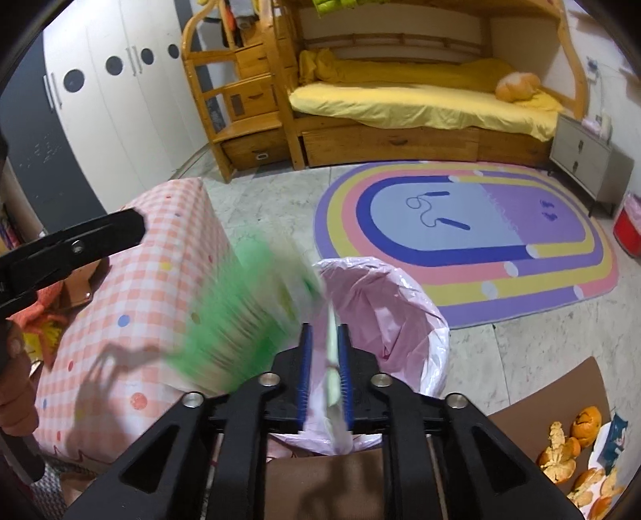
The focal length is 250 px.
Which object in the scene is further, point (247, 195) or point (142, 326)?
point (247, 195)

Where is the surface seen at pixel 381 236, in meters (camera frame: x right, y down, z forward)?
(0.190, -0.118, 0.795)

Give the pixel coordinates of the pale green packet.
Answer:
[332, 384]

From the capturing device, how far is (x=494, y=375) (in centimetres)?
44.3

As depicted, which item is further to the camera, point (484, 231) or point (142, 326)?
point (484, 231)

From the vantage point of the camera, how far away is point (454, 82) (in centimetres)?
133.9

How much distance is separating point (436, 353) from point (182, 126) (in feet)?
7.472

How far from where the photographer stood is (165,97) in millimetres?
1264

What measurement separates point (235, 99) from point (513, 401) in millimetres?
1878

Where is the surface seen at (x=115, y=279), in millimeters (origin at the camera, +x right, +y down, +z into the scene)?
(-241, 9, 210)

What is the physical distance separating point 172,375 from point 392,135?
4.060 feet

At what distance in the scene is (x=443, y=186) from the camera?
0.946m

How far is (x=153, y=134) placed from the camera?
1.254m

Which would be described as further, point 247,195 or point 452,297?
point 247,195

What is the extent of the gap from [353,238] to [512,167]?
1.113m

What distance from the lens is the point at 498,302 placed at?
56.0 centimetres

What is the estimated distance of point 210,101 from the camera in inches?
73.76

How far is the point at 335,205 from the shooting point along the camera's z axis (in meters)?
0.951
